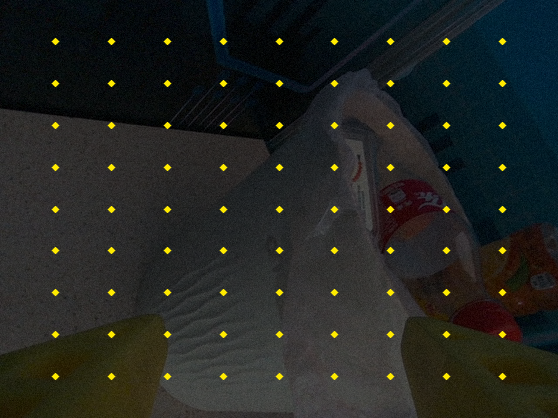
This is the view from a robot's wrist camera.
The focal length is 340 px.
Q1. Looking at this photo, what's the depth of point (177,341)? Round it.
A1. 0.30 meters

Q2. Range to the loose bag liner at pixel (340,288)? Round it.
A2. 0.18 meters

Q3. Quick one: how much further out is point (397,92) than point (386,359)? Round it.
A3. 0.43 meters

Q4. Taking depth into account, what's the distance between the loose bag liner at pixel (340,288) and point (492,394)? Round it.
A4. 0.12 meters

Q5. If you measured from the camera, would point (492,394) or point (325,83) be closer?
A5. point (492,394)

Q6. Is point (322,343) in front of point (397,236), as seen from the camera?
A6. yes

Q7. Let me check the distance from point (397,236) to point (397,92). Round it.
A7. 0.46 meters

